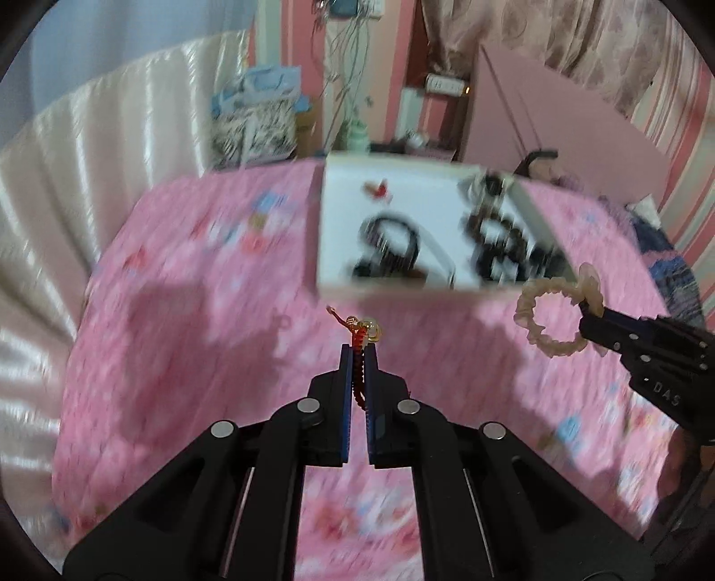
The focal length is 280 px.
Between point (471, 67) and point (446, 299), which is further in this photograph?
point (471, 67)

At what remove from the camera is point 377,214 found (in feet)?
1.15

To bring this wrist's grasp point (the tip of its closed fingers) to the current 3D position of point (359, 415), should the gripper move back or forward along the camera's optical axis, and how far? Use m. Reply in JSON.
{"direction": "forward", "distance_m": 0.077}

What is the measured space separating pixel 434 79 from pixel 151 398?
3.709 feet

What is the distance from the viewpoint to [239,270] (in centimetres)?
27.6

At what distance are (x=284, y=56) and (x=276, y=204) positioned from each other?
79.3 cm

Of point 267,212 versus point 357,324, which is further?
point 267,212

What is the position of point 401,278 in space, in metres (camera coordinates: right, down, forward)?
(0.046, -0.007, 0.284)

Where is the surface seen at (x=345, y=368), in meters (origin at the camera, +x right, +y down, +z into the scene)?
(-0.004, 0.031, 0.101)

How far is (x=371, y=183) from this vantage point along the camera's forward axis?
38.4cm

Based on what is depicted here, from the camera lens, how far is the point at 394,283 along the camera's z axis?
28.2 centimetres

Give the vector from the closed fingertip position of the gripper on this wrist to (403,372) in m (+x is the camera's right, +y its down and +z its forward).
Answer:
(0.041, 0.043, 0.103)

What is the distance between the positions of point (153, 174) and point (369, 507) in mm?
587

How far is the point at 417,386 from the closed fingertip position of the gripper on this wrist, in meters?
0.12

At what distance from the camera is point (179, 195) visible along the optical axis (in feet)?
1.16

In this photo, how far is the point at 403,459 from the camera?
0.07 meters

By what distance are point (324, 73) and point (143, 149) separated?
722 mm

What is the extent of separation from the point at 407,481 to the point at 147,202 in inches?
19.86

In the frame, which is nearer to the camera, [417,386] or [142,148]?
[417,386]

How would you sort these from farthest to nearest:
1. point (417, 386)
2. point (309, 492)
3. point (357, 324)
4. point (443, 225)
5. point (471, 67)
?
point (471, 67) → point (443, 225) → point (417, 386) → point (309, 492) → point (357, 324)

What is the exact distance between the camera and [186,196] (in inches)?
13.81

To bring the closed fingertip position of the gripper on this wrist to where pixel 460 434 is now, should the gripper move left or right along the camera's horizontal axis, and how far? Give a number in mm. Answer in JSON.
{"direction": "right", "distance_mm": 31}

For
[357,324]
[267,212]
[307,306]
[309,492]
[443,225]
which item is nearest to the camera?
[357,324]

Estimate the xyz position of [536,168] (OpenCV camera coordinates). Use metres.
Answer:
(0.733, -0.478, 0.888)

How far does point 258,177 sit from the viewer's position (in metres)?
0.38

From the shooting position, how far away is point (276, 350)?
0.764ft

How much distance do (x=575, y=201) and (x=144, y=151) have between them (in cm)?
87.9
